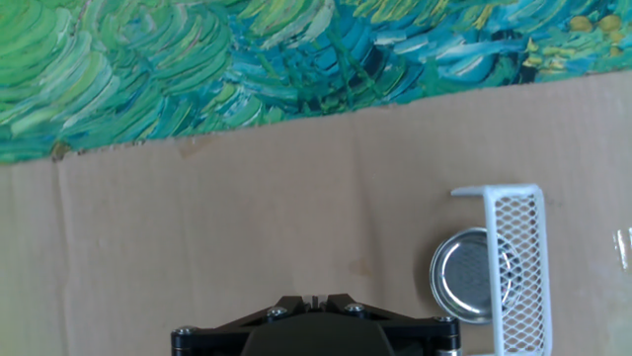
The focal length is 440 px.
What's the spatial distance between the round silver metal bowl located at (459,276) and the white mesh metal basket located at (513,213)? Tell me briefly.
Straight line: 5.2 centimeters.
